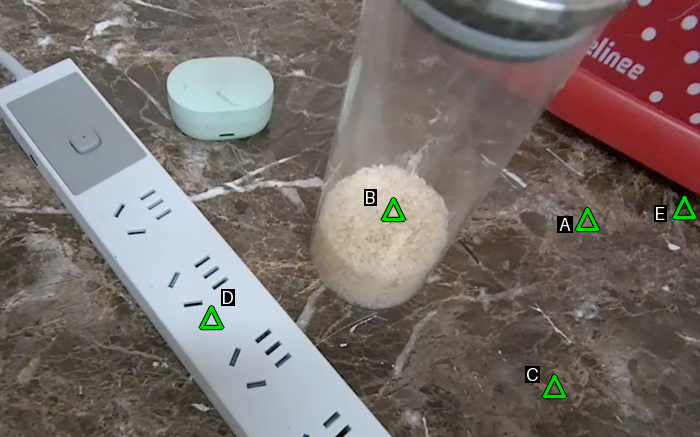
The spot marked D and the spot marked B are 84 mm apart.
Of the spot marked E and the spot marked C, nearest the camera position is the spot marked C.
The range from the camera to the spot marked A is 307 mm.
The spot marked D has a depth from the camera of 188 mm.
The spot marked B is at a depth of 185 mm.
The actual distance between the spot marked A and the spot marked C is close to 109 mm.
